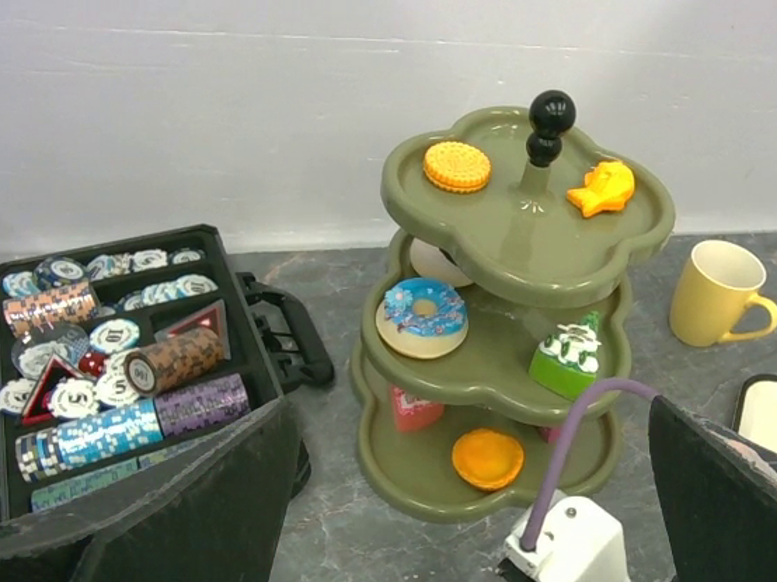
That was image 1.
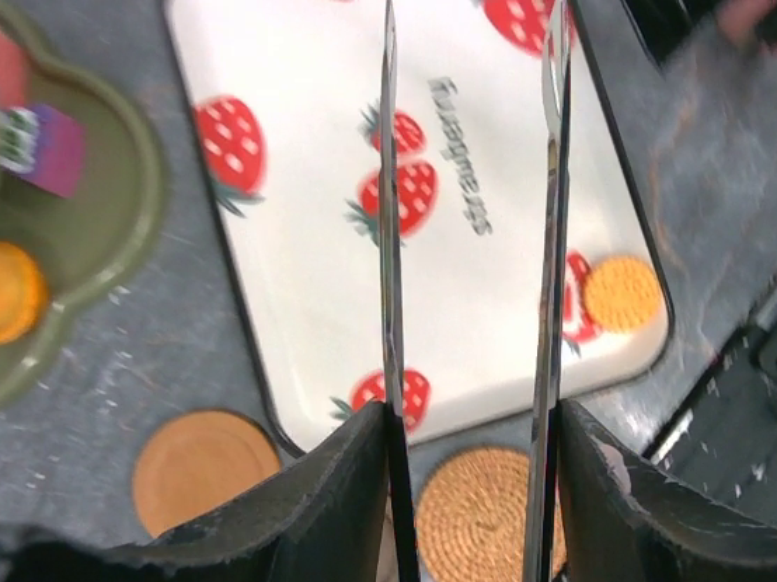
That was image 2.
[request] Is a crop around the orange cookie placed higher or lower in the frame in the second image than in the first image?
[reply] lower
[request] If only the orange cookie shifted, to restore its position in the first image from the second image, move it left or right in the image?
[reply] left
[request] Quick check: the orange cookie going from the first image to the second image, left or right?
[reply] right
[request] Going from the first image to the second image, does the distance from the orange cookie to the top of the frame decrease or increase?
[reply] increase
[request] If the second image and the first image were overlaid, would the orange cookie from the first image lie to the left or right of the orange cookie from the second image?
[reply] left
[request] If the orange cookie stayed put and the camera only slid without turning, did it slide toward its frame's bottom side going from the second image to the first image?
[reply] yes
